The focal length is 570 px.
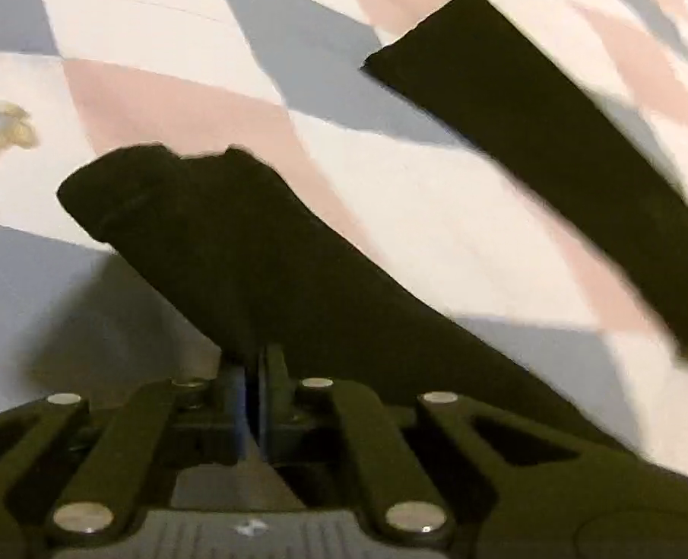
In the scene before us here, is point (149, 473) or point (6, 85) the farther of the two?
point (6, 85)

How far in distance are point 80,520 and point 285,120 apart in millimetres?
289

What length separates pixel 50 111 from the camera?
0.26m

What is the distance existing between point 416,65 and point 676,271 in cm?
25.9

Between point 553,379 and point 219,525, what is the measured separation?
28.9 cm

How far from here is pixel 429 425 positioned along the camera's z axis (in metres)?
0.09

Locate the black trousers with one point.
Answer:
[262, 258]

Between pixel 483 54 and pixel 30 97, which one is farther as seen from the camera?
pixel 483 54

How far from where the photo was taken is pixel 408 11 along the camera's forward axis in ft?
1.36

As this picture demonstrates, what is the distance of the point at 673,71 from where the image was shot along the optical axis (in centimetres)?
53.6

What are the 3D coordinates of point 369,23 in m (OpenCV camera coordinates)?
(0.024, -0.190, 0.392)

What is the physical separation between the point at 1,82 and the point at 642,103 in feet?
1.76

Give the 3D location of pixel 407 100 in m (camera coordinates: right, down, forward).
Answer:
(0.045, -0.119, 0.368)

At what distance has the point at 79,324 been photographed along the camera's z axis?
22.4 centimetres

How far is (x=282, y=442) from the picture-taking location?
3.79 inches

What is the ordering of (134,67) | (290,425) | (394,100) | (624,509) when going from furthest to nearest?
1. (394,100)
2. (134,67)
3. (290,425)
4. (624,509)

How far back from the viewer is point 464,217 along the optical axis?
337 millimetres

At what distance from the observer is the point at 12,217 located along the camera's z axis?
8.87 inches
